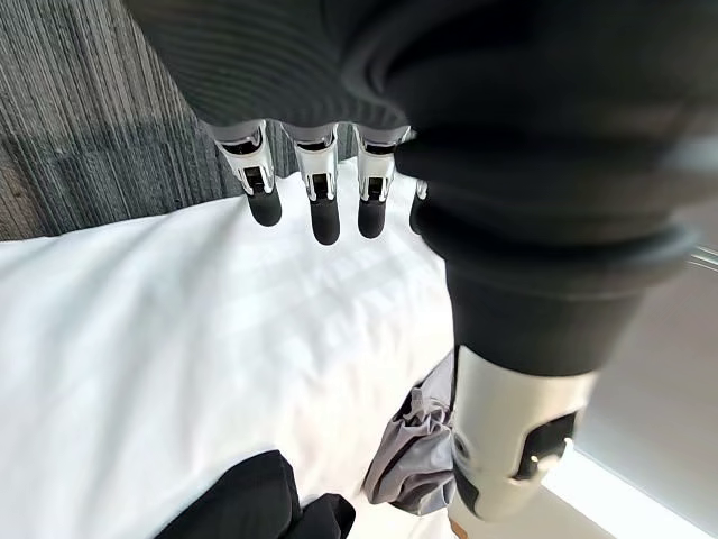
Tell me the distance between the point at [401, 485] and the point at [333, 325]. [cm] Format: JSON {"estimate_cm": 24.3}
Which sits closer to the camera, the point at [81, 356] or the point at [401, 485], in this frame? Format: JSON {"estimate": "point at [81, 356]"}
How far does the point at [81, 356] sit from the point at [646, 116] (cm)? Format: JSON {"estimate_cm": 27.1}
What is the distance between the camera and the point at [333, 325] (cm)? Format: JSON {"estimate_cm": 27.0}
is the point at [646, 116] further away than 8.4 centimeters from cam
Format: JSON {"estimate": false}
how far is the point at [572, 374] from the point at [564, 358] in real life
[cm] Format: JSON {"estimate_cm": 0.4}
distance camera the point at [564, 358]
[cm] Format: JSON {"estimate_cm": 6.1}
